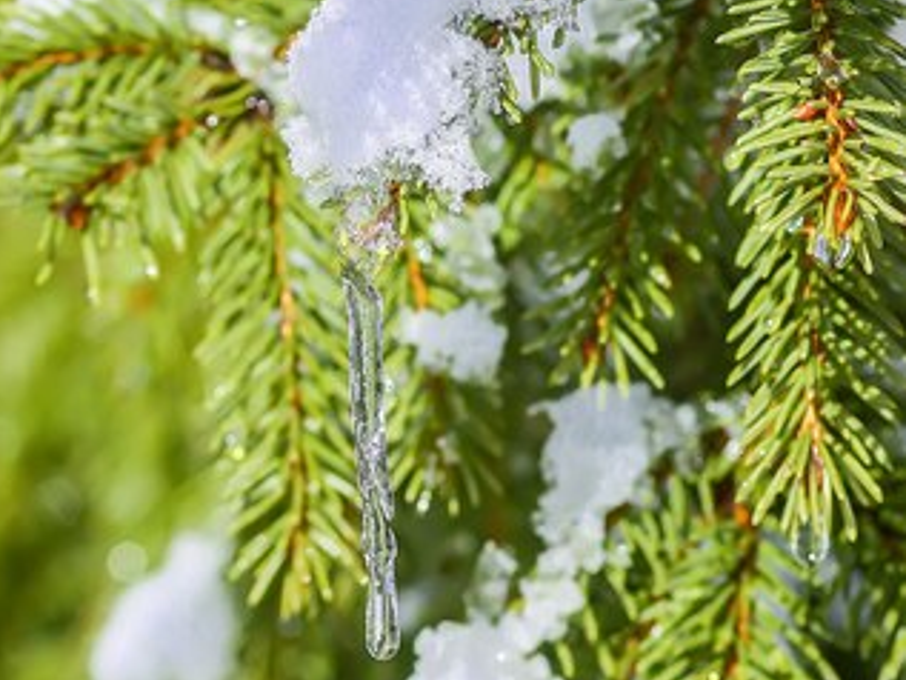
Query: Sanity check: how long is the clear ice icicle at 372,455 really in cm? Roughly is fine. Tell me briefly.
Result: Around 6 cm long.
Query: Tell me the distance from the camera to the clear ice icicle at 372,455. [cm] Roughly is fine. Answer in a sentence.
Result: It's roughly 40 cm from the lens.
